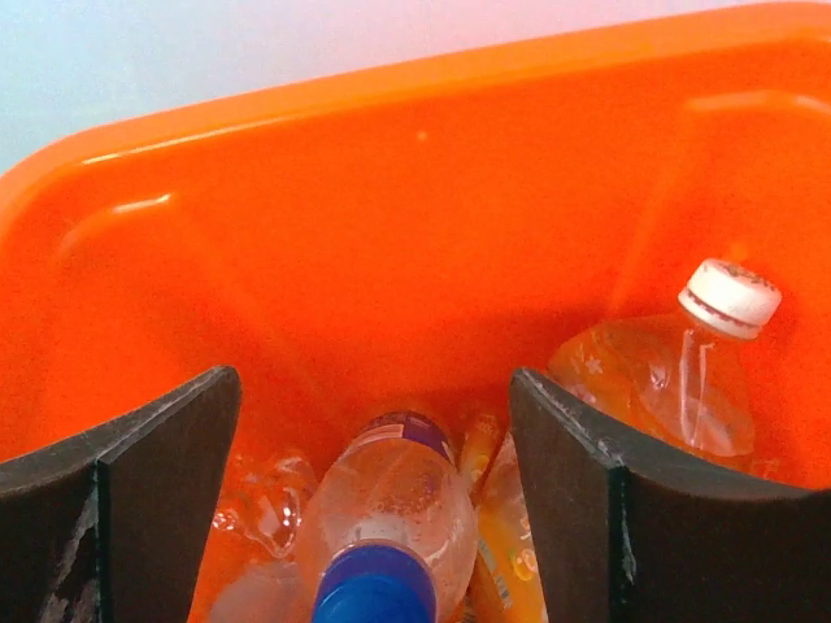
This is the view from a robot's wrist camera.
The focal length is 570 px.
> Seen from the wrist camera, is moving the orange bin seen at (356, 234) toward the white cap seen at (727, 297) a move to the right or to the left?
Right
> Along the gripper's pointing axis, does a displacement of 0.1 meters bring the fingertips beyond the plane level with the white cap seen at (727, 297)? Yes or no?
Yes
